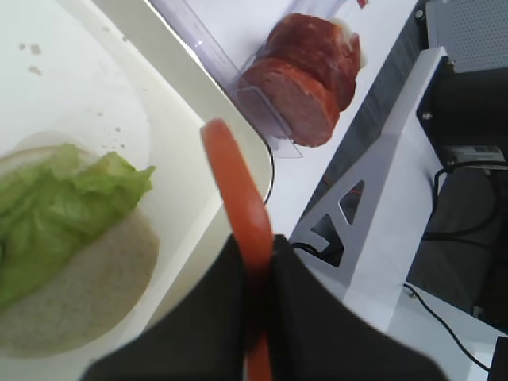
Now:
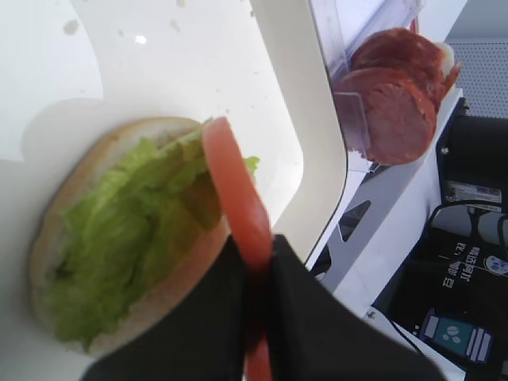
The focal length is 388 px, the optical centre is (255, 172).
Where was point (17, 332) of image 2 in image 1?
out of view
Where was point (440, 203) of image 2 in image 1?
[440, 170]
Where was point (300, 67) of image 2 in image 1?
[186, 76]
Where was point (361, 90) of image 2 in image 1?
[256, 83]
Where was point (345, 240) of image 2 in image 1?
[351, 223]
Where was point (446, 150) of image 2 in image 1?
[428, 115]
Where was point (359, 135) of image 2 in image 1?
[275, 124]
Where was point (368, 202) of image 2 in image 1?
[362, 182]
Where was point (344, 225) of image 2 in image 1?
[348, 208]
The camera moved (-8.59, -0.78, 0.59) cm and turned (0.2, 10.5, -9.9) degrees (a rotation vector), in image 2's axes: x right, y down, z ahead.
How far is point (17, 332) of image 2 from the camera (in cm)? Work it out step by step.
Same point in image 1: out of view, so can't triangulate
Estimated depth ≈ 11.9 cm
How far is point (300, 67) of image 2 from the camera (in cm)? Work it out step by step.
Same point in image 1: (186, 76)
Lens distortion: small
Without the rotation = (186, 76) rotated by (-0.2, -10.5, 9.9) degrees = (129, 56)
Shift in x = 129 - 300 = -171 px
Pixels from centre = 129 - 255 = -126 px
Depth = (focal length * move right - pixels from centre * move ahead) / shift = (388 * (-8.59) - (-126) * 0.59) / (-171) = (-3332.92 - (-74.34)) / (-171) = -3258.58 / (-171) = 19.1 cm
